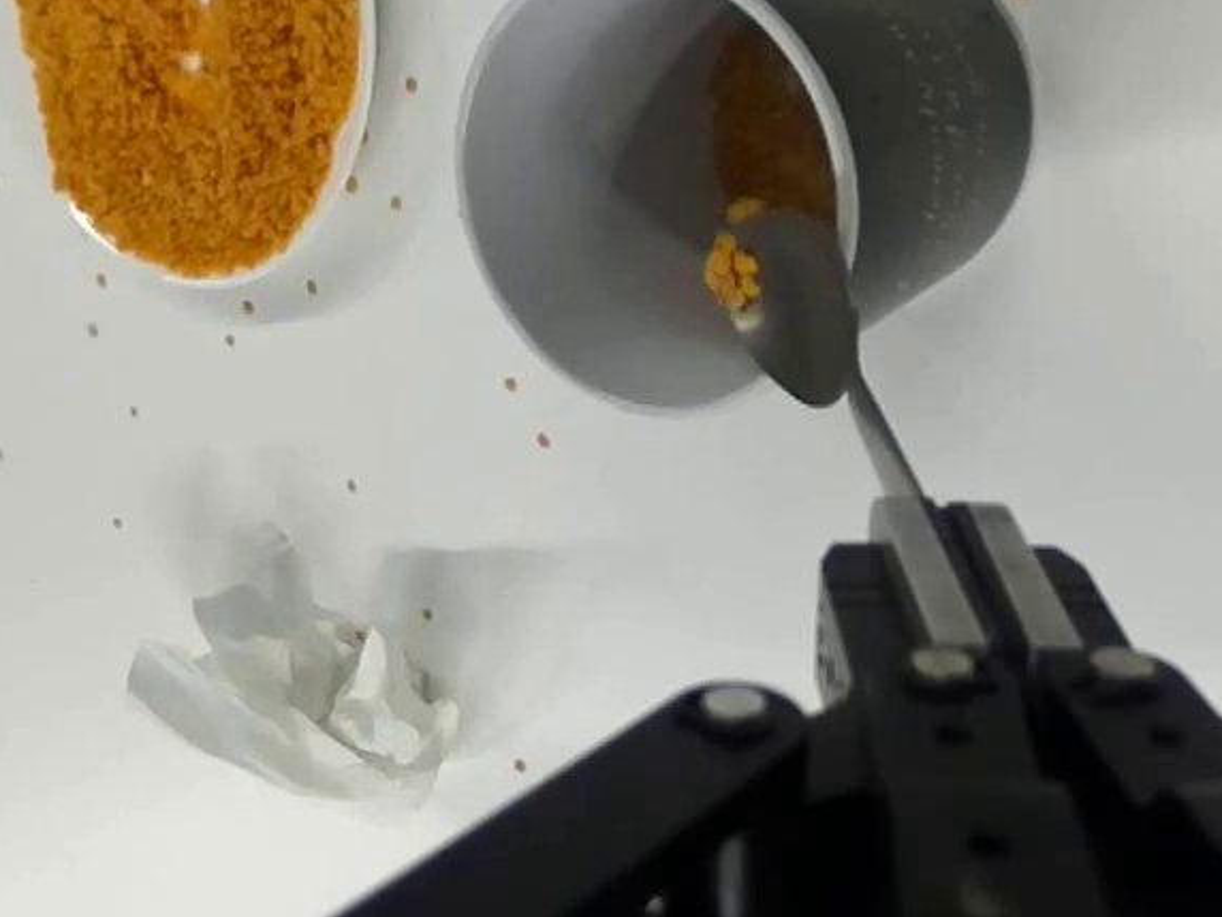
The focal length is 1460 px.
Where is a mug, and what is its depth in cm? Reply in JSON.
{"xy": [588, 142], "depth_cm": 32.3}
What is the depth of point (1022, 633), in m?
0.137
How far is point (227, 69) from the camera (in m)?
0.441
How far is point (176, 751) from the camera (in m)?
0.602
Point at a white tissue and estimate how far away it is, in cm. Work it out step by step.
Position in the image: (304, 697)
Edge pixels: (197, 604), (394, 793)
Size in pixels = sqrt((394 - 197)^2 + (793 - 604)^2) = 273 px
True size: about 9.4 cm
Depth = focal length * true size / size in pixels = 1460 * 9.4 / 273 = 50.3 cm
